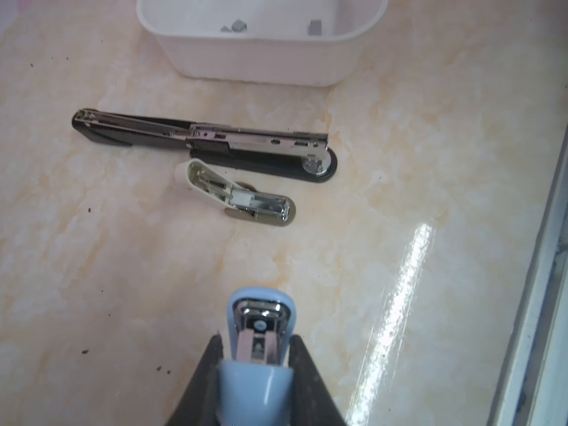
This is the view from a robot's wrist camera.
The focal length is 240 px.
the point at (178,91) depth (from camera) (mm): 276
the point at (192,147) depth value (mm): 233
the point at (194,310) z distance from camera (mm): 210
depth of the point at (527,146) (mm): 255
